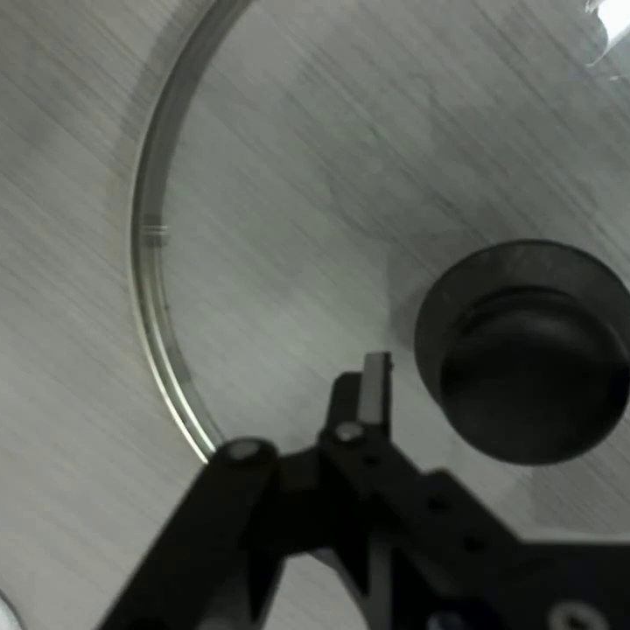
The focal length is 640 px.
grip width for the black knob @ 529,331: 59 millimetres
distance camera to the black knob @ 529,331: 154 millimetres
